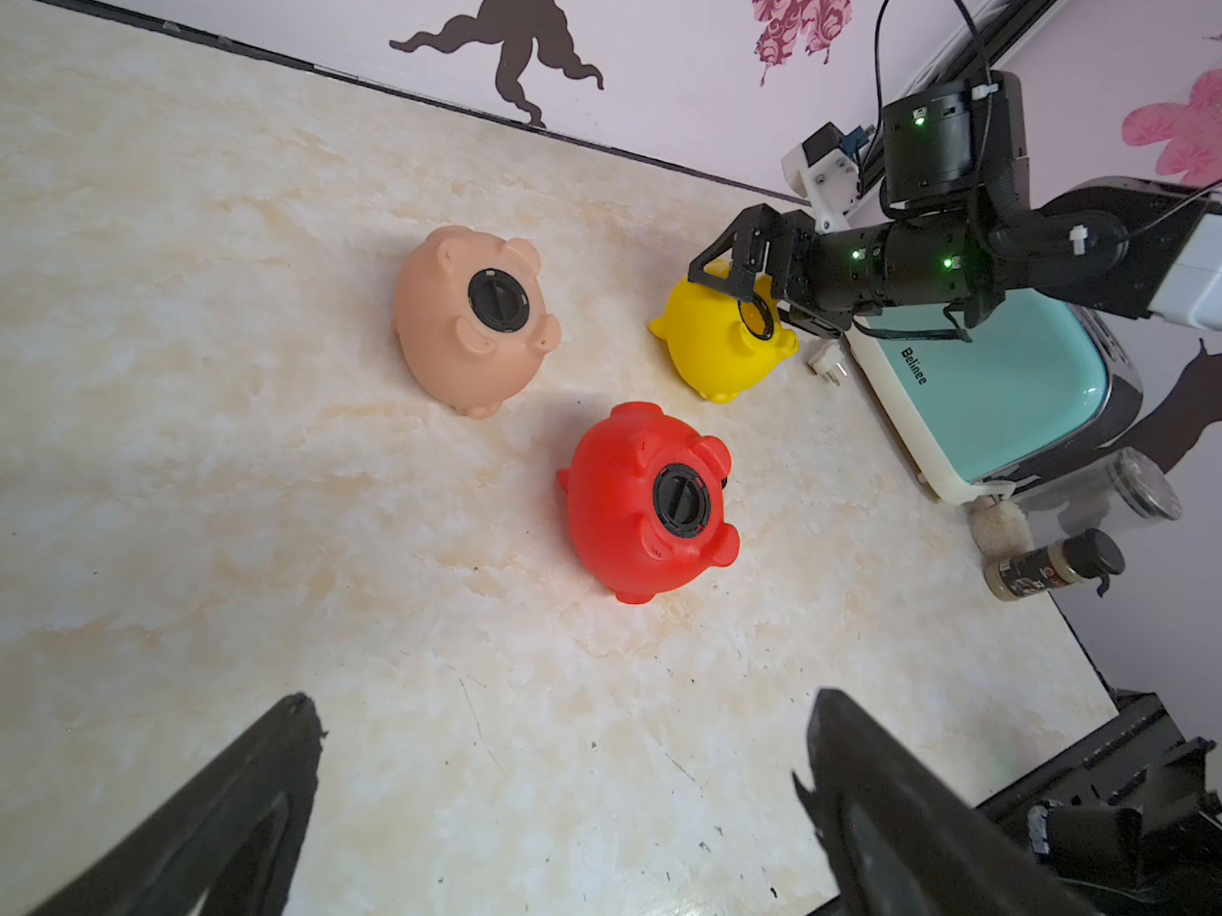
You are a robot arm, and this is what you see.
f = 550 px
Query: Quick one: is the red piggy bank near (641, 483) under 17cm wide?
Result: Yes.
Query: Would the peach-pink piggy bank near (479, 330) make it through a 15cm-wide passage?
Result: Yes.
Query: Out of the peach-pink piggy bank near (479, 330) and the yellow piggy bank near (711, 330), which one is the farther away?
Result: The yellow piggy bank.
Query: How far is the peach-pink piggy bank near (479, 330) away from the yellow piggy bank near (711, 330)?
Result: 23cm.
